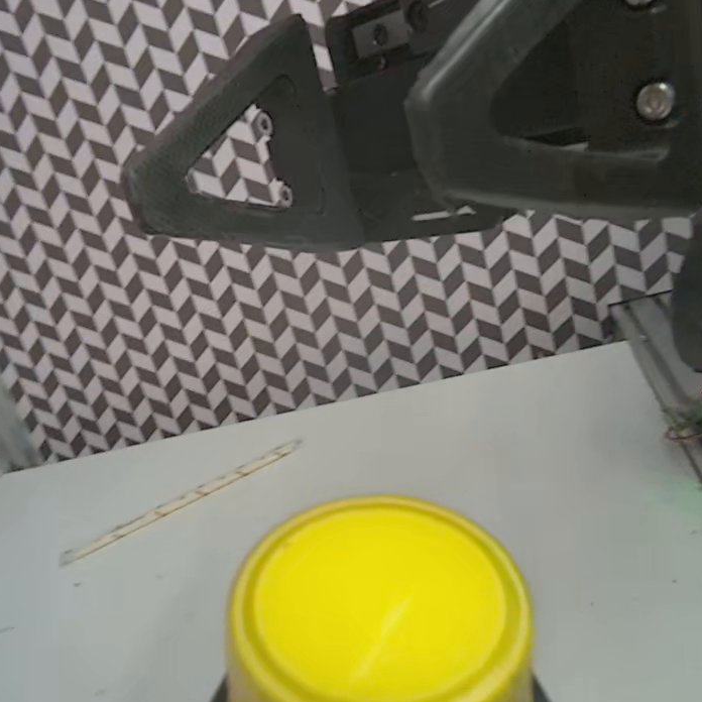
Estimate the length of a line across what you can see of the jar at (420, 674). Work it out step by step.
Actual span: about 2.8 cm
Edges: (228, 674), (533, 674)
Span in the image = 533 - 228 = 305 px
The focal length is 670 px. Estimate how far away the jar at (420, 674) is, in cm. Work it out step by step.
Depth = focal length * actual span / span in the image = 670 * 2.8 / 305 = 6.2 cm
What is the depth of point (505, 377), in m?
0.616
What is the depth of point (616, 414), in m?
0.516
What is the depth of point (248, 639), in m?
0.065
